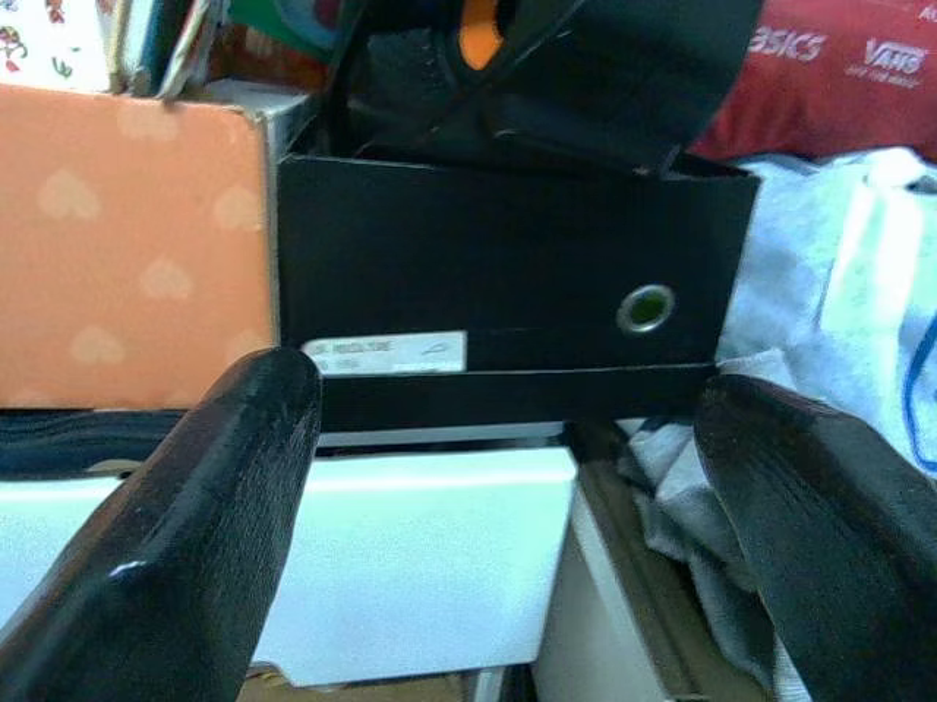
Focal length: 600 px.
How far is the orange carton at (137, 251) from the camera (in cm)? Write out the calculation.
True size ~ 12.7 cm
Endpoints: (137, 98), (137, 408)
Size in the image = 408 - 98 = 310 px
Distance from the camera = focal length * true size / size in the image = 600 * 12.7 / 310 = 24.6 cm
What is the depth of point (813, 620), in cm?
7.0
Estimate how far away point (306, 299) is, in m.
0.255
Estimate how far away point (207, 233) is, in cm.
23.2
